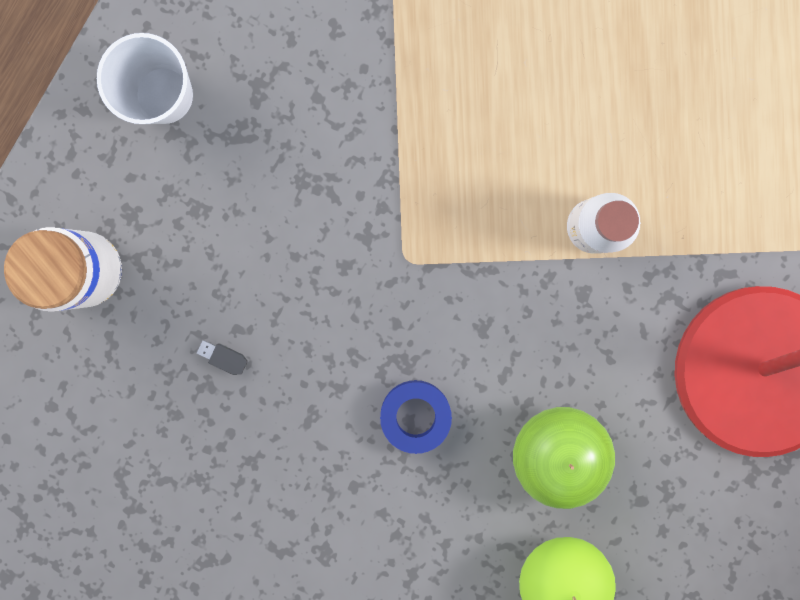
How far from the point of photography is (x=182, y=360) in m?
0.957

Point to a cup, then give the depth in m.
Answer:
[144, 80], 0.946 m

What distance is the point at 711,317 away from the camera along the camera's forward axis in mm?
938

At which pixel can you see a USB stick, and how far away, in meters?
[223,357], 0.947 meters

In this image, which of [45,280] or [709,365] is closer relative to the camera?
[45,280]

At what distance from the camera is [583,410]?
3.144 ft

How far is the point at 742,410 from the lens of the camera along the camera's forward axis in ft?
3.086

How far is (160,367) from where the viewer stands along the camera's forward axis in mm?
957

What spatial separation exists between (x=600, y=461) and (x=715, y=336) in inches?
5.77

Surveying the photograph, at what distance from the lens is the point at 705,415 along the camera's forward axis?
94.1 centimetres

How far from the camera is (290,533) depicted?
961 millimetres

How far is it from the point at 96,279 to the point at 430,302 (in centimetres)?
26.7

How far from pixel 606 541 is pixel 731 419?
144mm

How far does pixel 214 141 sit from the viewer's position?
952 millimetres

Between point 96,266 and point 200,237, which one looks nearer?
point 96,266

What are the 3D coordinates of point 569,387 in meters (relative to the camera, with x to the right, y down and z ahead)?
(0.140, 0.072, 0.958)

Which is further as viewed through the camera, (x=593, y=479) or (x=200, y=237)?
(x=200, y=237)

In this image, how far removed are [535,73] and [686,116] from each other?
129 millimetres

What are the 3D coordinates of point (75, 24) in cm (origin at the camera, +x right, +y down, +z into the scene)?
(-46.0, -39.1, 164.5)
